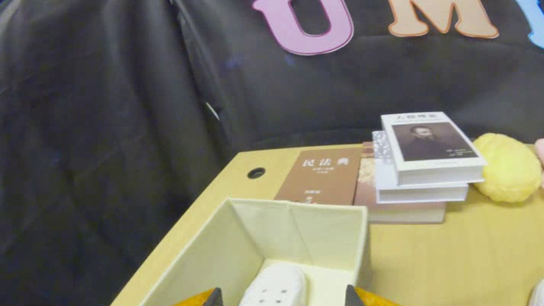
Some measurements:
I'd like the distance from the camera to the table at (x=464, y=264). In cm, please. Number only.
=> 26.2
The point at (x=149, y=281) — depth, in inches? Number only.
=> 17.1
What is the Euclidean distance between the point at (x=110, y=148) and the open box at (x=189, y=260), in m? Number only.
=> 0.635
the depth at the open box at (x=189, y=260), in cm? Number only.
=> 25.2
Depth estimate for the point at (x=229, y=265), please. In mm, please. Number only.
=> 304
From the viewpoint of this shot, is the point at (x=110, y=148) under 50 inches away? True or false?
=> true
